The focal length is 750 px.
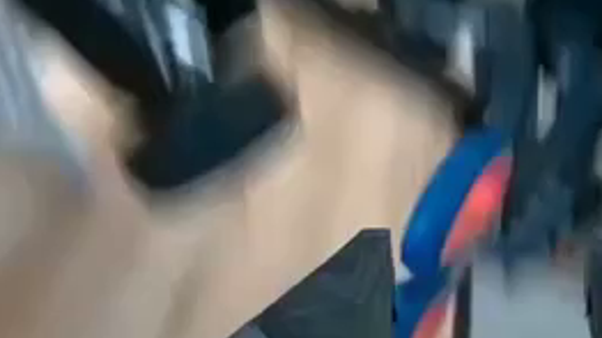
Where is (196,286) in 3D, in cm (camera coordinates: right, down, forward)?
(-7.1, 8.2, 55.1)

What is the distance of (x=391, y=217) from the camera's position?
0.690 m

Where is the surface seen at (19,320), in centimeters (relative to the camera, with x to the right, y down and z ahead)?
(-16.3, 8.9, 48.0)

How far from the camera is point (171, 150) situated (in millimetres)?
383

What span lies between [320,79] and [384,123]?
0.262 ft

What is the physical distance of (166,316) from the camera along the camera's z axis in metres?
0.528

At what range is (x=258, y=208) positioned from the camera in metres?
0.619

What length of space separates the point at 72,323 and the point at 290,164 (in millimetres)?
237

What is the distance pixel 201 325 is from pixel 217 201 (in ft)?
0.348

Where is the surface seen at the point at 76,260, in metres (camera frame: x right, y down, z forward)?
(-0.142, 0.059, 0.518)

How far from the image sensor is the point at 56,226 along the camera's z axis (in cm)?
52.5

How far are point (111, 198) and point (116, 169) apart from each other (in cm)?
2.6

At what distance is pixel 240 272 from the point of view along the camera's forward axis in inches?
22.66

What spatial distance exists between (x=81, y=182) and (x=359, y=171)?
25.4 cm

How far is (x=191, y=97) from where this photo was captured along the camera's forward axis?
380 mm

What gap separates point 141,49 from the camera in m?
0.377

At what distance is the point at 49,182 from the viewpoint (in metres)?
0.542
